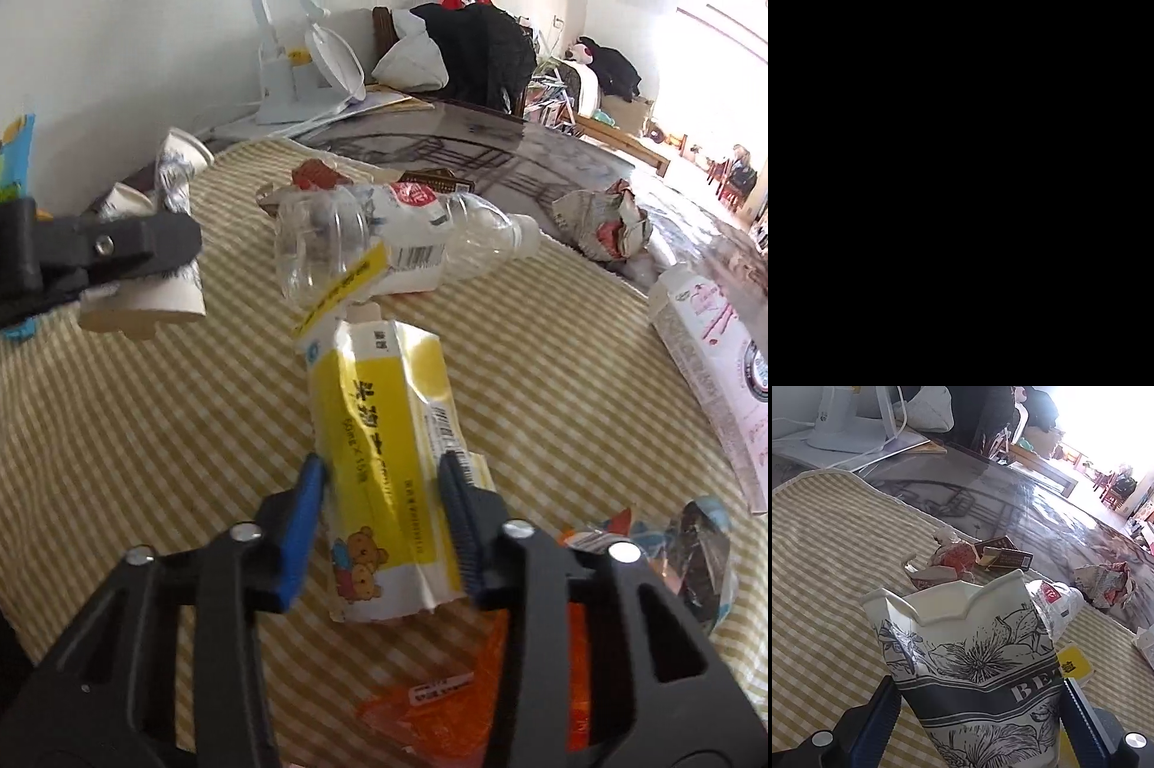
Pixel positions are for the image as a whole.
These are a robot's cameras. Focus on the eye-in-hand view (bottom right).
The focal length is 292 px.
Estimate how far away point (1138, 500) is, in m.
4.145
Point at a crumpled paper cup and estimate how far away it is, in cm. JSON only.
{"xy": [975, 651], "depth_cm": 10.4}
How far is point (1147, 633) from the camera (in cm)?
30.0
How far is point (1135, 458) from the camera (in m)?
4.036
